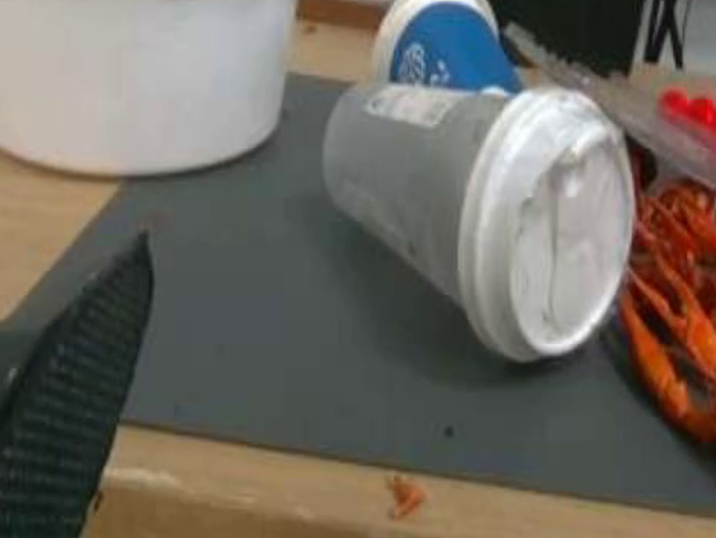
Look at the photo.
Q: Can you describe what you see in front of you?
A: A grey cup with a white lid lies on its side on a dark mat, with a blue-and-white cup behind it and a white round container at the upper left. On the right are orange-red crayfish with some clear plastic and bright red items above them. A dark, ridged gripper finger shows at the lower left.
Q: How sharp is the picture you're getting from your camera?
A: It's rather soft and blurry, with little fine detail visible.
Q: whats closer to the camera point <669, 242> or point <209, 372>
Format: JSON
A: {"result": "point <209, 372>"}
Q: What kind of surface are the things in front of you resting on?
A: A dark grey mat on a wooden table
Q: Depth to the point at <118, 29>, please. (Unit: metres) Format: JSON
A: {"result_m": 0.381}
